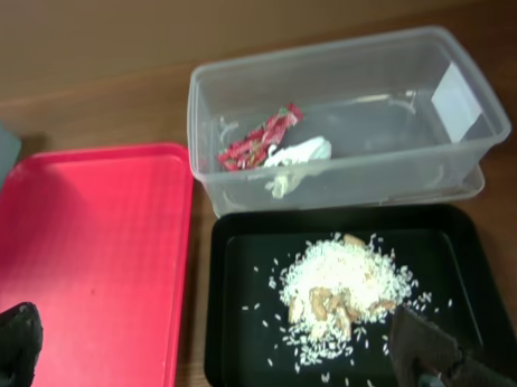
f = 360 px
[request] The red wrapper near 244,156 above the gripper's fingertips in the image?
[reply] yes
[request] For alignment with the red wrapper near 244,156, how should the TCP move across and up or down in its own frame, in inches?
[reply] right: 1.5 / down: 3.7
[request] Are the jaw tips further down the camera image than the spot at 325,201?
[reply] yes
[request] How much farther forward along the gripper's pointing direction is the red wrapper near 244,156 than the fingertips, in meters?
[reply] 0.394
